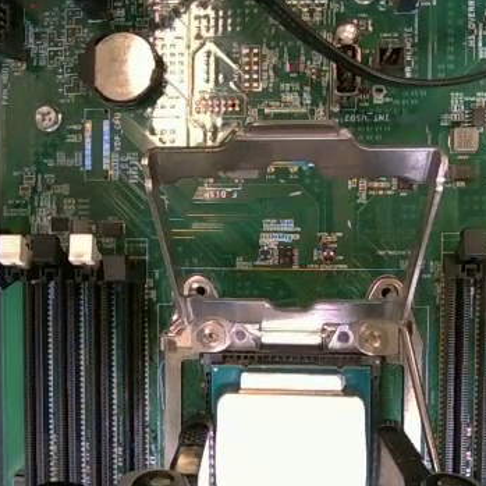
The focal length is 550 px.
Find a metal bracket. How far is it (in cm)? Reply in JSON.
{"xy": [373, 326], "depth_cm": 15.6}
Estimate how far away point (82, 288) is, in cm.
16.4
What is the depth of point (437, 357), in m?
0.160
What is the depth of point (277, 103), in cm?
16.2
